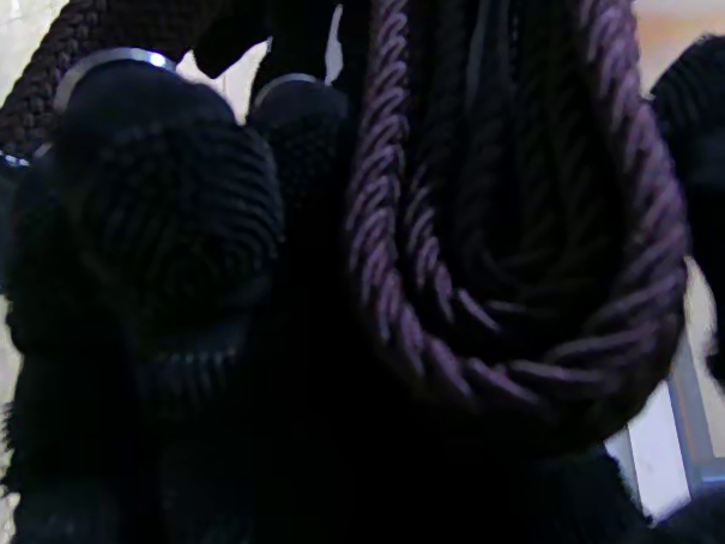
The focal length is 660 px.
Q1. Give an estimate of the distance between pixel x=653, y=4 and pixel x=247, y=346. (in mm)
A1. About 490mm apart.

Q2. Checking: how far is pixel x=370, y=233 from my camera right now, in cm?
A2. Pixel x=370, y=233 sits about 7.7cm away.

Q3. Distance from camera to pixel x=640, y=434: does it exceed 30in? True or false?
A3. False

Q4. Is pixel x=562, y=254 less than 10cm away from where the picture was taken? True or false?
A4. True

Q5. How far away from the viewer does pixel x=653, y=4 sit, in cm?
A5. I'd estimate 45.6cm.

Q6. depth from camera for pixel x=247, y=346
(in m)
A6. Pixel x=247, y=346 sits about 0.076m away.

